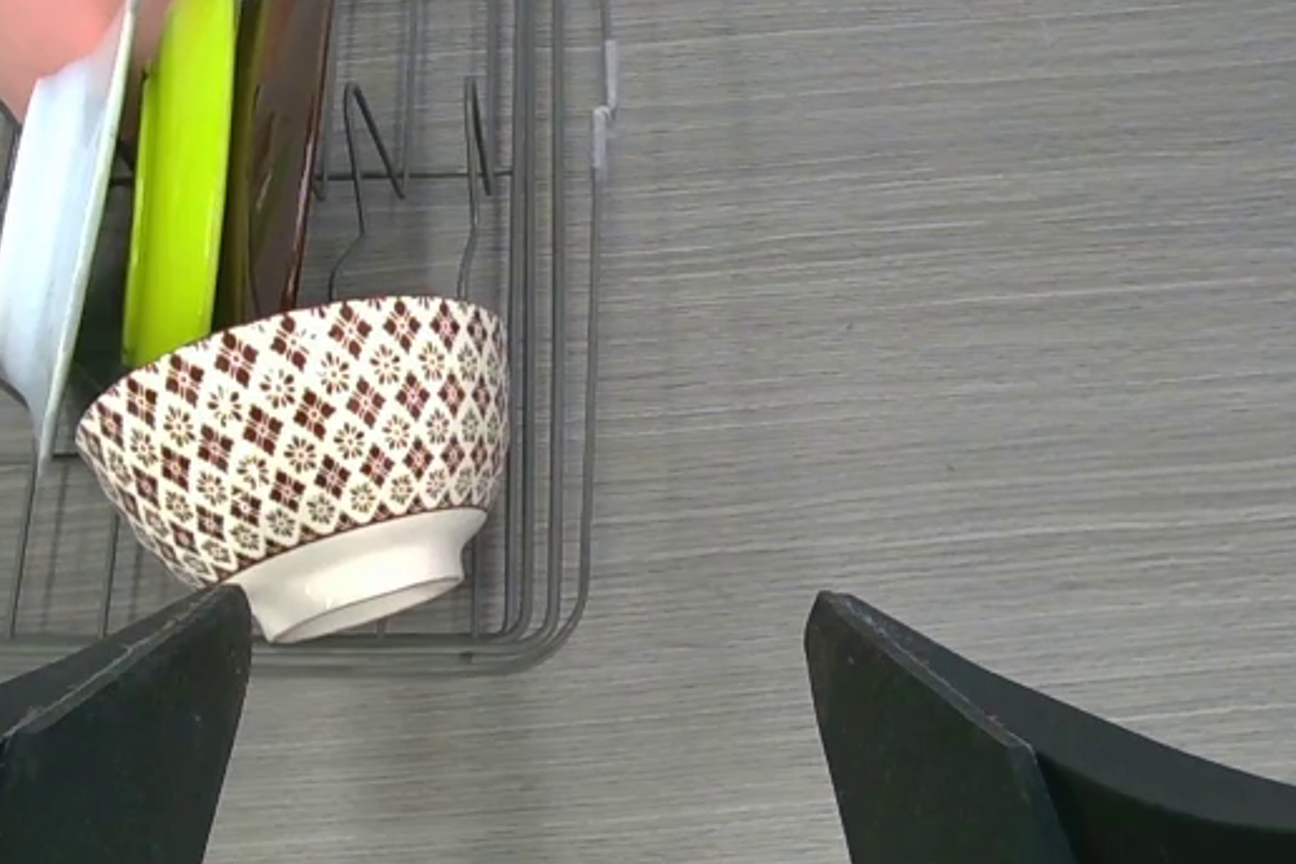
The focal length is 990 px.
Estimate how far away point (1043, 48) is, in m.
0.394
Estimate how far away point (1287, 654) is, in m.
0.323
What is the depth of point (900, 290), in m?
0.364
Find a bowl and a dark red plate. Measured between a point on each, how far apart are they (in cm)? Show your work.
Bowl: pixel (300, 465), depth ≈ 21.9 cm
Dark red plate: pixel (285, 121), depth ≈ 23.1 cm
Gap in the image plane ≈ 8.2 cm
Depth gap = 23.1 - 21.9 = 1.2 cm
Straight-line distance = √(gap in the image plane² + depth gap²) = √(8.2² + 1.2²) = 8.3 cm
